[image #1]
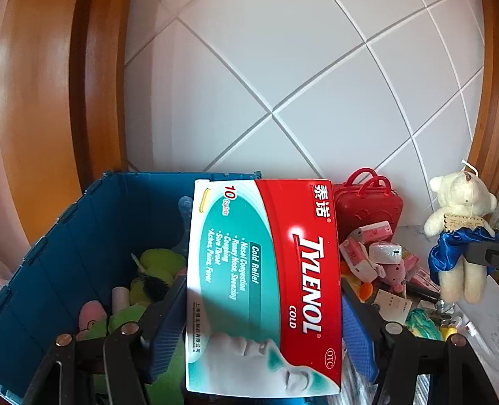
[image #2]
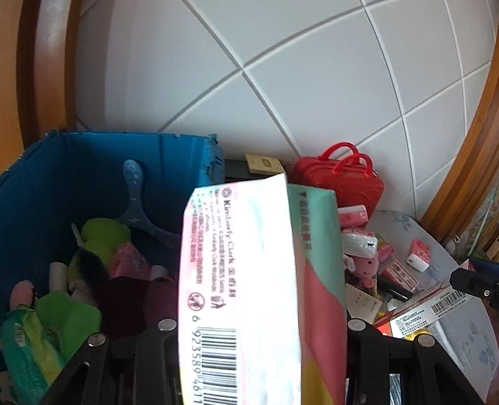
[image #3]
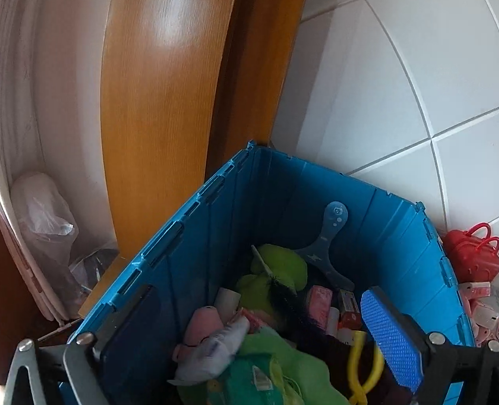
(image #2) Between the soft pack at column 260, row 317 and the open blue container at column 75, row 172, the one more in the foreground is the soft pack.
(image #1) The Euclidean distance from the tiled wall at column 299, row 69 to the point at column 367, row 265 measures 58.8 cm.
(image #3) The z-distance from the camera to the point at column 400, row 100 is 48.8 cm.
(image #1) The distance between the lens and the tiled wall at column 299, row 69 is 64.1 cm.
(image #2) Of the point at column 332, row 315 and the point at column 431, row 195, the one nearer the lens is the point at column 332, row 315.
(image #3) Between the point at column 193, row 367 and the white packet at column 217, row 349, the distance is 4.1 cm.
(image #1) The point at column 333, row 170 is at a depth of 81.8 cm.
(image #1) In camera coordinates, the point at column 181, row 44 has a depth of 55.4 cm.
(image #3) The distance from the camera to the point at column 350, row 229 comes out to 52.0 cm.
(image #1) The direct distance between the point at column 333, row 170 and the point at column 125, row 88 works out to 73.1 cm.
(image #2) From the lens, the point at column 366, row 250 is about 49.3 cm away.
